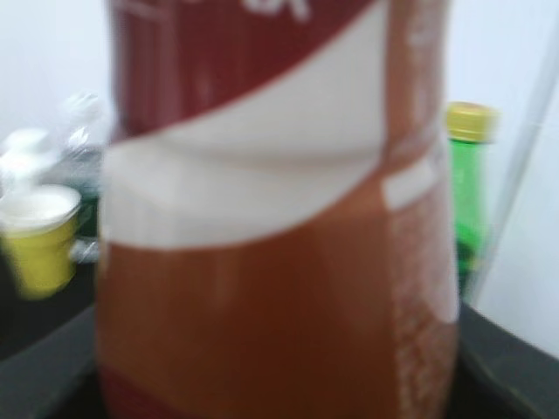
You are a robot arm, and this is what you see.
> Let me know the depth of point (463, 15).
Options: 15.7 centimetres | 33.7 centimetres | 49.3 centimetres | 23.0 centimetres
49.3 centimetres
